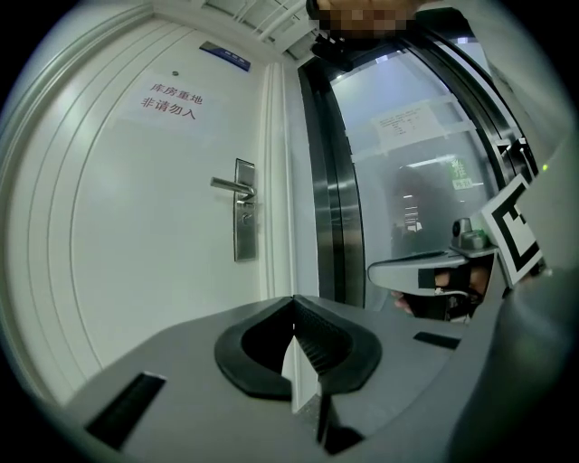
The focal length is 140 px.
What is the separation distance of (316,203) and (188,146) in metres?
0.551

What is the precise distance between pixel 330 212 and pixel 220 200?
0.455 meters

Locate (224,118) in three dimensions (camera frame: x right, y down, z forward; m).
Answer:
(-0.229, -0.399, 0.370)

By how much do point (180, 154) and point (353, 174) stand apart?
72.0cm

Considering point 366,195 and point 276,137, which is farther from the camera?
point 366,195

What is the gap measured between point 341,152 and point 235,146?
566 millimetres

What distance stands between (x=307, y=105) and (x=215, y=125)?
69.7 centimetres

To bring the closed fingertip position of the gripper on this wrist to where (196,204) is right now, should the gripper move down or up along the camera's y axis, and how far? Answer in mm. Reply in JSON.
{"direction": "up", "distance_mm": 123}

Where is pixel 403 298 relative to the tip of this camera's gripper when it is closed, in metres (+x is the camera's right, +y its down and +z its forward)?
(0.130, 0.029, 0.017)

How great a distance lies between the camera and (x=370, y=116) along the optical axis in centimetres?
54.9

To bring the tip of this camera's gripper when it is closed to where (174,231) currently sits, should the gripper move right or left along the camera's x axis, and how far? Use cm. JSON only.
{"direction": "left", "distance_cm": 28.5}

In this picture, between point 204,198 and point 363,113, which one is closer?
point 204,198

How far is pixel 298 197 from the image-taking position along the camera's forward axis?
555 mm

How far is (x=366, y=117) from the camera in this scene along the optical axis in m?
0.564

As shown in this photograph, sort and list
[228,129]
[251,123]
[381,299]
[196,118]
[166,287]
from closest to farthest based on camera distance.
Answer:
1. [166,287]
2. [196,118]
3. [228,129]
4. [251,123]
5. [381,299]

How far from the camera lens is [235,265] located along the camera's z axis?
377 mm

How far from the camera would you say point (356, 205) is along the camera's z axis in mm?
628

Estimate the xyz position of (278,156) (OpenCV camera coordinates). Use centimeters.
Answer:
(-4.5, -28.4, 48.1)

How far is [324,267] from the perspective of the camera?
60.5 centimetres

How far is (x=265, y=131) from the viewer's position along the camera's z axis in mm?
462

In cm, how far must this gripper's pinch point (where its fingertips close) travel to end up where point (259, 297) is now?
36.5

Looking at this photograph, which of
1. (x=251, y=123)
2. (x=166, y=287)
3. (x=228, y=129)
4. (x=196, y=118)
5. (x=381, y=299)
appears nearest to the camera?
(x=166, y=287)

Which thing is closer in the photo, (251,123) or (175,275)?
(175,275)

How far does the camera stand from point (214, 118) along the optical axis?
0.346 metres

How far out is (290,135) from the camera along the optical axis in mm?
566

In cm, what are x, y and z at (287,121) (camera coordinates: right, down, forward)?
(-1.3, -50.2, 52.5)

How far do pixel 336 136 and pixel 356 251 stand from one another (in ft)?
2.206
